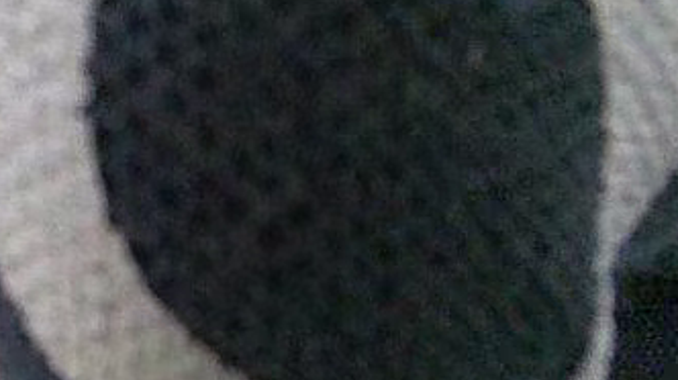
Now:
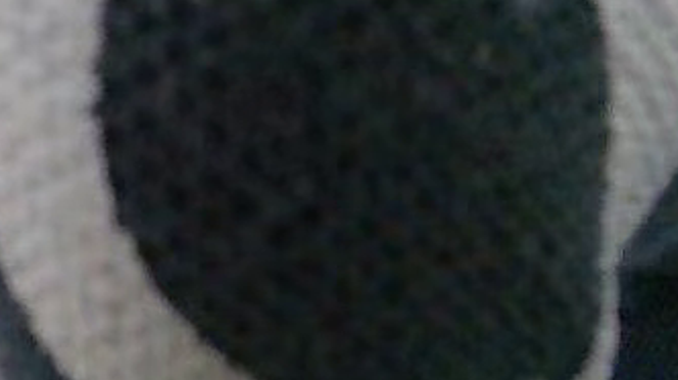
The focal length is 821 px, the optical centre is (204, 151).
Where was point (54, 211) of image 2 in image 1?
moved
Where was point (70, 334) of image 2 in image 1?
moved
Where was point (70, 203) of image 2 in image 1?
moved
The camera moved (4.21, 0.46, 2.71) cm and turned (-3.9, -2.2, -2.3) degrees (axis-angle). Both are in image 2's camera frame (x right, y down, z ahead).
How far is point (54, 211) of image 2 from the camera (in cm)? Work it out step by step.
Same point in image 1: it moved, so can't triangulate
Depth ≈ 6.2 cm
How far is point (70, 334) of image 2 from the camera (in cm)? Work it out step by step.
Same point in image 1: it moved, so can't triangulate
Depth ≈ 6.5 cm
